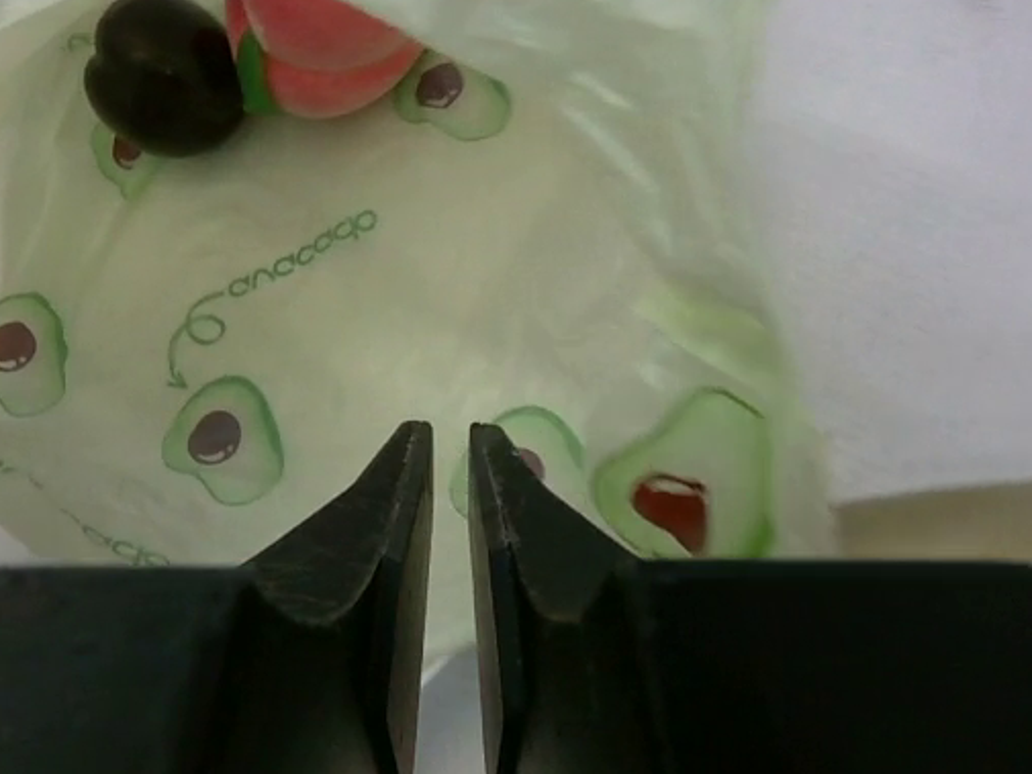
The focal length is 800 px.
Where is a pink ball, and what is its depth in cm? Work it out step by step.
Pixel: (323, 43)
Endpoints: (225, 10), (385, 91)
Apparent size = sqrt((385 - 225)^2 + (91 - 10)^2) = 179 px
Physical size ≈ 7.3 cm
Depth = focal length * physical size / apparent size = 800 * 7.3 / 179 = 32.6 cm
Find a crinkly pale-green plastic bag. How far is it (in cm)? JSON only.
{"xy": [313, 319], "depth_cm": 31.3}
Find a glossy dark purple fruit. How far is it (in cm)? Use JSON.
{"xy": [166, 70], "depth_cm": 32.0}
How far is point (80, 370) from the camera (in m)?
0.341
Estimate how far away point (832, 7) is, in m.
0.291
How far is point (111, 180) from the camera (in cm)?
36.4
